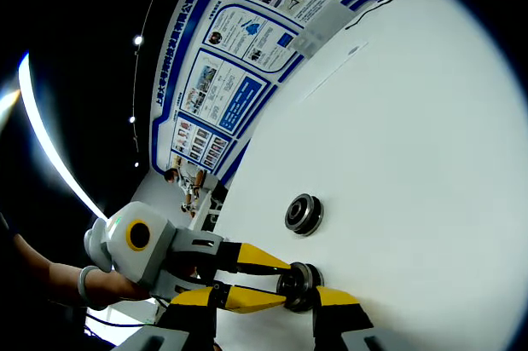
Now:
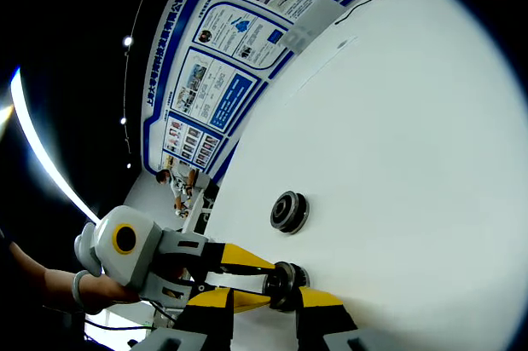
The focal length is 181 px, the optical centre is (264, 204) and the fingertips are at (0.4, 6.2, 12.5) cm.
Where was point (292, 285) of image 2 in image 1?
[307, 285]
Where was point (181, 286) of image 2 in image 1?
[194, 284]
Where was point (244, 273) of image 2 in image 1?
[258, 273]
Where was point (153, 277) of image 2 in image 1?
[166, 274]
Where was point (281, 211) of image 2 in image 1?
[297, 213]
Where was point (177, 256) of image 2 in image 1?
[191, 255]
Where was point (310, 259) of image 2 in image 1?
[324, 260]
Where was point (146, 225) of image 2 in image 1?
[160, 222]
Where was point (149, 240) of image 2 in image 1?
[163, 237]
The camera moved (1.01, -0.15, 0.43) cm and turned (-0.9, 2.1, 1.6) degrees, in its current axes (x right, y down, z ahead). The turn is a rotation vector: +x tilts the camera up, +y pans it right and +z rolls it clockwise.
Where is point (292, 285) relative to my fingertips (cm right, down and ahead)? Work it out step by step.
Match in image 1: (307, 285)
Lens distortion: too large to triangulate
Estimated depth ≈ 12.2 cm
Right of the camera ≈ 2.0 cm
Down from the camera ≈ 5.9 cm
From the fingertips = (right, down, depth) - fingertips = (2.0, 5.9, 12.2) - (0.4, 6.2, 12.5) = (1.6, -0.3, -0.3) cm
Between the fingers? yes
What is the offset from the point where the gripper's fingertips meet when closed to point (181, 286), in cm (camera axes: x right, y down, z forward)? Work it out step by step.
Match in image 1: (194, 284)
Lens distortion: too large to triangulate
Estimated depth ≈ 13.3 cm
Right of the camera ≈ -7.2 cm
Down from the camera ≈ 7.1 cm
From the fingertips = (right, down, depth) - fingertips = (-7.2, 7.1, 13.3) - (0.4, 6.2, 12.5) = (-7.6, 0.9, 0.8) cm
Between the fingers? no
